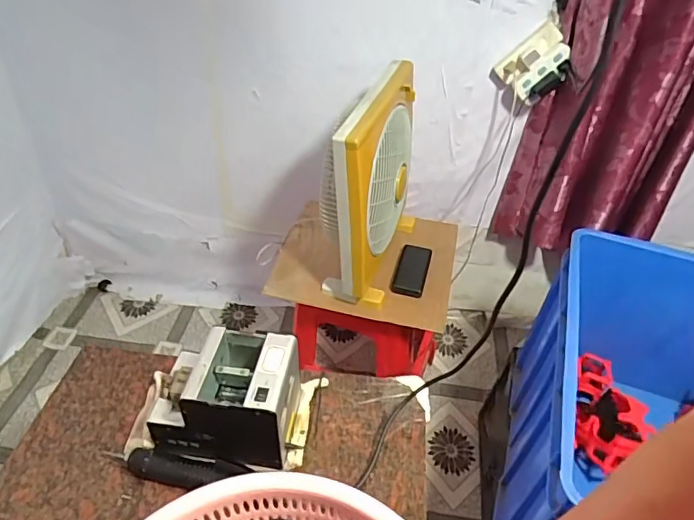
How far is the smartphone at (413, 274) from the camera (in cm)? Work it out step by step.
Edge pixels: (417, 245), (404, 295)
True size parallel to the image plane ≈ 12.5 cm
Apparent size = sqrt((417 - 404)^2 + (295 - 245)^2) = 52 px
Focal length ≈ 510 px
Distance from the camera = focal length * true size / apparent size = 510 * 12.5 / 52 = 122.6 cm
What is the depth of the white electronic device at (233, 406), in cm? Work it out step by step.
Edge pixels: (155, 403), (290, 427)
True size parallel to the image plane ≈ 19.0 cm
Apparent size = sqrt((290 - 155)^2 + (427 - 403)^2) = 137 px
Distance from the camera = focal length * true size / apparent size = 510 * 19.0 / 137 = 70.7 cm
